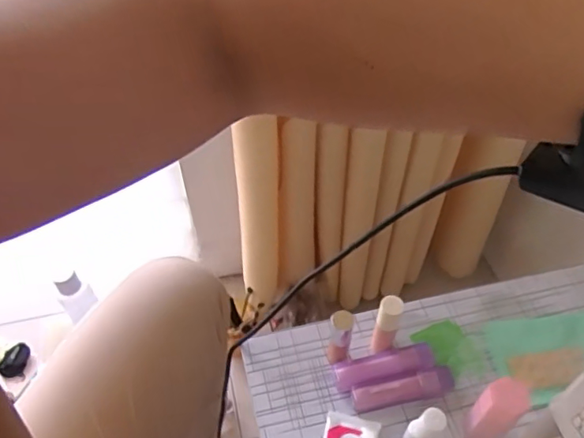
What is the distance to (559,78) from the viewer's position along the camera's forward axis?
0.201 metres

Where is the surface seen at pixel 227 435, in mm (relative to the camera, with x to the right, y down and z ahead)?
(-118, 398, 941)

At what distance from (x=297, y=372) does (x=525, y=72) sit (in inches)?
13.59

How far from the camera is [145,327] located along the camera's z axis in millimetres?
588

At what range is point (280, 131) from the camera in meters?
0.766

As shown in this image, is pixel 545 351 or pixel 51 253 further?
pixel 51 253

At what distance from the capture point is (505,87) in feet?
0.677

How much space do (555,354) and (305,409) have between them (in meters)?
0.237

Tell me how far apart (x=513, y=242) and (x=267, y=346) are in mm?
700

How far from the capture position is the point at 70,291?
91.9cm

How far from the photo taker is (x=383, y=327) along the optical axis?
446mm

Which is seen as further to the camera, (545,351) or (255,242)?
(255,242)

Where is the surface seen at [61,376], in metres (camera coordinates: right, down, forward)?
(-0.246, 0.168, 0.551)

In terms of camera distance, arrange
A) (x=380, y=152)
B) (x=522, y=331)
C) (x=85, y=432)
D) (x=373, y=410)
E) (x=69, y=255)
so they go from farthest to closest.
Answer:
(x=69, y=255) → (x=380, y=152) → (x=85, y=432) → (x=522, y=331) → (x=373, y=410)

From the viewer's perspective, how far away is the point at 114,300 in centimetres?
57.6

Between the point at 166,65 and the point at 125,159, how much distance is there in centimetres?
4.9

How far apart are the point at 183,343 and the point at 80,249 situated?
396mm

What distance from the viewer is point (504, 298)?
0.525m

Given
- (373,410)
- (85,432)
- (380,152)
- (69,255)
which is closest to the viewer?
(373,410)

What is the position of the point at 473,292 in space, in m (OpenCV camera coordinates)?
(0.185, 0.075, 0.530)

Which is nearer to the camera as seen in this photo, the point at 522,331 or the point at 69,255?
the point at 522,331

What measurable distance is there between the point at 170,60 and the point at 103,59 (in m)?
0.028

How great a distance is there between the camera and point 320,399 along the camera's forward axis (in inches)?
17.91
